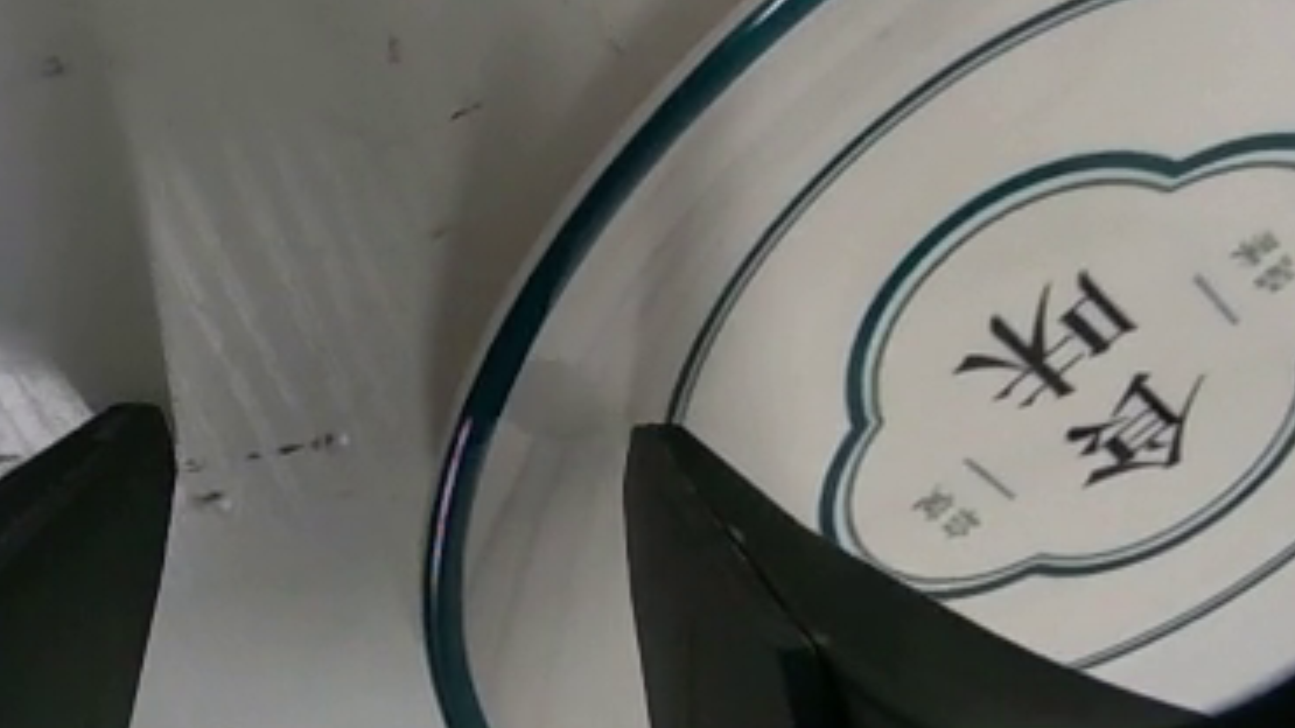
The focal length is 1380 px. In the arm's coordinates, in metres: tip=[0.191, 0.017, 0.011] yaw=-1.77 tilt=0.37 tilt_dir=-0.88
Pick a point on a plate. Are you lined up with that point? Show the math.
Plate: at (1086, 239)
Going straight down, the gripper lands at: (381, 417)
Offset right in the picture ≈ 0.082 m
Offset up in the picture ≈ 0.015 m
Picture right, in the arm's axes = (cos(yaw), sin(yaw)) = (cos(-1.77), sin(-1.77)) = (-0.198, -0.980)
Picture up, in the arm's axes = (-sin(yaw), cos(yaw)) = (0.980, -0.198)
Move = offset right × picture right + offset up × picture up = 0.082 × (-0.198, -0.980) + 0.015 × (0.980, -0.198) = (-0.002, -0.083) m
Goal = tip + move = (0.191, 0.017) + (-0.002, -0.083) = (0.189, -0.066) m
Length of the move = √((-0.002)² + (-0.083)²) = 0.083 m
Lined up (within 0.02 m)? 0.083 ≥ 0.02, so no
